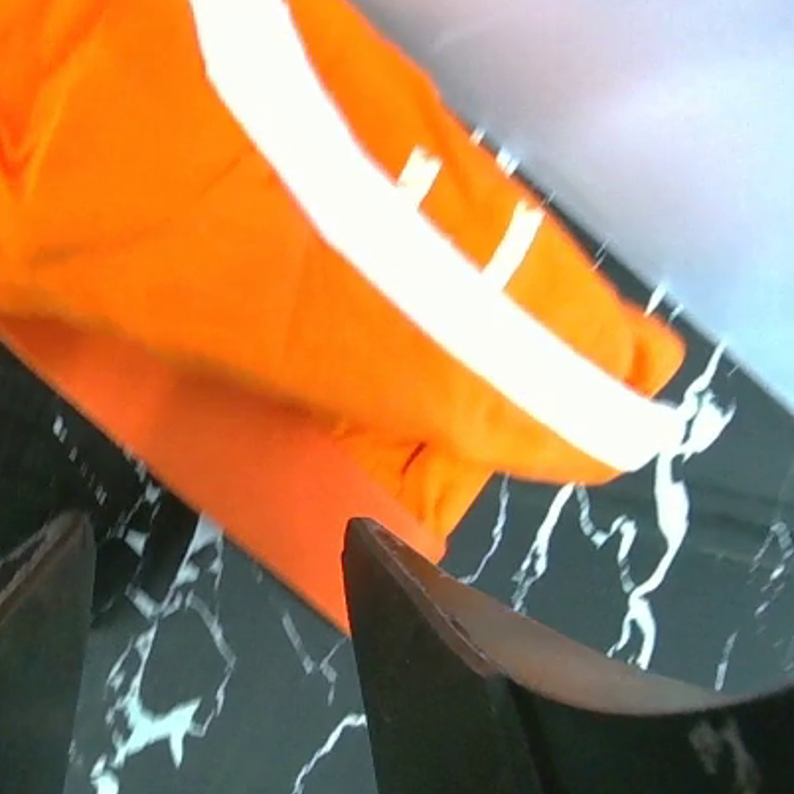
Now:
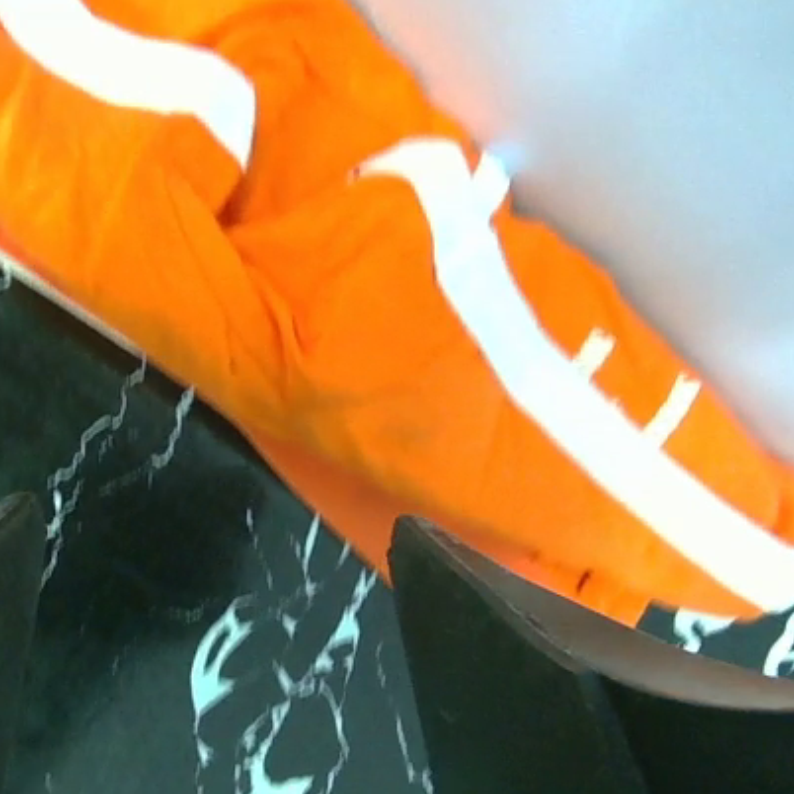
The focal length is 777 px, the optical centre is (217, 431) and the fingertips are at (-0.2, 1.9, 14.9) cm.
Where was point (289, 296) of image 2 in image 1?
out of view
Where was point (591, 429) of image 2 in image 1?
[427, 270]
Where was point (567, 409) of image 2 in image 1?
[397, 247]
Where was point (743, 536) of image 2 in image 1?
[597, 389]
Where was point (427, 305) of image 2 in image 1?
[194, 106]
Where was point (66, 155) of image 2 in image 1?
out of view
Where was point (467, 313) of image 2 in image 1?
[251, 121]
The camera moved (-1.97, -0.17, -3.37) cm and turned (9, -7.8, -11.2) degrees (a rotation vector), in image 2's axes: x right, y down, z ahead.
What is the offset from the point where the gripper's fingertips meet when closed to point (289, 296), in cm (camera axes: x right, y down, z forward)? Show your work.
Same point in image 1: out of view, so can't triangulate
Depth ≈ 14.7 cm
Right of the camera = (x - centre x) × depth / focal length = (289 - 217) × 14.7 / 777 = 1.4 cm
Down from the camera = (y - centre y) × depth / focal length = (296 - 431) × 14.7 / 777 = -2.6 cm
Offset = (right, down, depth) - fingertips = (1.4, -2.6, 14.7) - (-0.2, 1.9, 14.9) = (1.6, -4.5, -0.2) cm
Would closing now pinch that exact spot? no
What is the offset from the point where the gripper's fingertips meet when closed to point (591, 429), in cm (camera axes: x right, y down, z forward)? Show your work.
Same point in image 1: (427, 270)
Lens distortion: too large to triangulate
Depth ≈ 18.6 cm
Right of the camera = (x - centre x) × depth / focal length = (591 - 217) × 18.6 / 777 = 9.0 cm
Down from the camera = (y - centre y) × depth / focal length = (429 - 431) × 18.6 / 777 = 0.0 cm
Offset = (right, down, depth) - fingertips = (9.0, 0.0, 18.6) - (-0.2, 1.9, 14.9) = (9.2, -1.9, 3.7) cm
Would closing now pinch that exact spot? no
